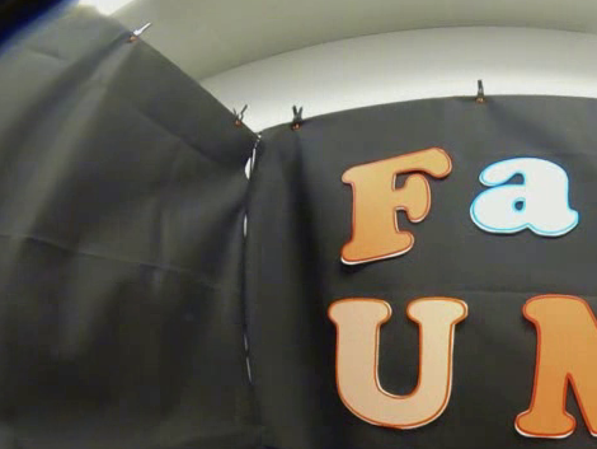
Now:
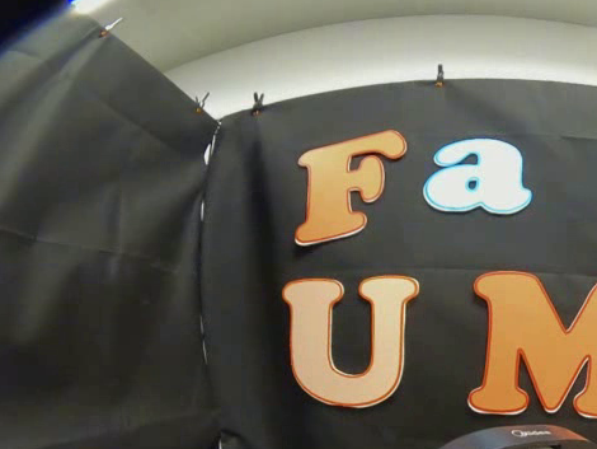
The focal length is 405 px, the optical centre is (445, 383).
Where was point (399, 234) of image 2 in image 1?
[447, 255]
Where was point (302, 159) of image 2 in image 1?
[346, 176]
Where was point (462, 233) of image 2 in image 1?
[510, 255]
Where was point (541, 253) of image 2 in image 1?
[589, 276]
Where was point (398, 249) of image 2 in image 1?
[446, 270]
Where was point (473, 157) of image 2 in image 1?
[518, 176]
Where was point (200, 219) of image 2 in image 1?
[242, 234]
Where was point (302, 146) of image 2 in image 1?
[346, 163]
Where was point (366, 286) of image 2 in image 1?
[414, 308]
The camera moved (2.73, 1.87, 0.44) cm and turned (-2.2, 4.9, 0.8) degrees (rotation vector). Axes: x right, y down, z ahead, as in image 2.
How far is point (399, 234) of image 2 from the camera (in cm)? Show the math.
Match in image 1: (447, 255)
Lens distortion: too large to triangulate
Depth by eye ≈ 79.1 cm
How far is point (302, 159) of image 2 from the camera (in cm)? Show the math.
Match in image 1: (346, 176)
Lens distortion: too large to triangulate
Depth by eye ≈ 80.9 cm
